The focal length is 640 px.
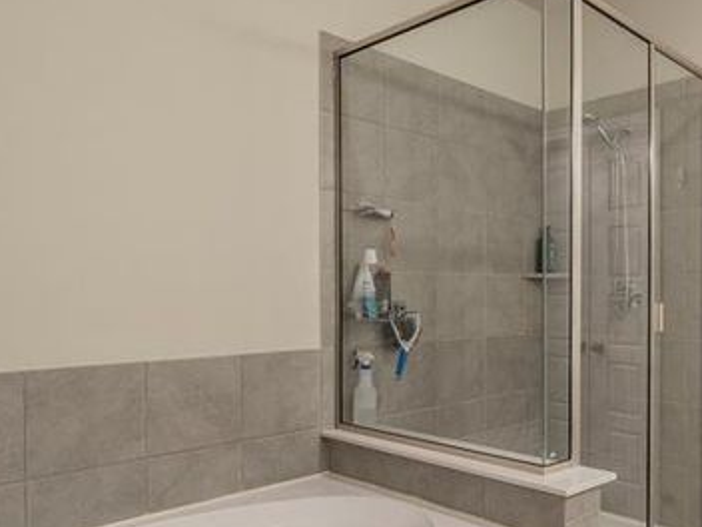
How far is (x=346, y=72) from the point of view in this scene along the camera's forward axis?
2477 millimetres

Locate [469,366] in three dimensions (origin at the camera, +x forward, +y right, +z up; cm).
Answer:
(236, 47, -39)

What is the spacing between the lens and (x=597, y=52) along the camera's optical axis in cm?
197

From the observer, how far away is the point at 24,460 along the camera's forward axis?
187 centimetres

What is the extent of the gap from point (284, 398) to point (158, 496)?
47 cm

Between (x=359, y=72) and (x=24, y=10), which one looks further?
(x=359, y=72)

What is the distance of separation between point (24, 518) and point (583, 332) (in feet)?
5.16

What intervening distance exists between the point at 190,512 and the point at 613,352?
140 cm

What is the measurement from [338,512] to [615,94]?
5.34ft

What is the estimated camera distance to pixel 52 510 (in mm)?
1890

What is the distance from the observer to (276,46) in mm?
2345

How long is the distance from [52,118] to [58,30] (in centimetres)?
23

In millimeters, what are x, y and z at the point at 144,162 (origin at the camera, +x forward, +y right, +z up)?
(2086, -525, 272)

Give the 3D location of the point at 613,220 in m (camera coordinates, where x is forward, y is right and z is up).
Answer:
(2.02, 0.90, 0.15)

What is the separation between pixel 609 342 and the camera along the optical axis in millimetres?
2005

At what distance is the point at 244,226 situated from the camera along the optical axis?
2.25 meters

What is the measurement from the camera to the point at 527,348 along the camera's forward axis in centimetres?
207

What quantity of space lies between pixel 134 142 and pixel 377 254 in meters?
0.83

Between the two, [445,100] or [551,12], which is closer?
[551,12]

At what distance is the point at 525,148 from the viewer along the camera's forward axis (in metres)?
2.09
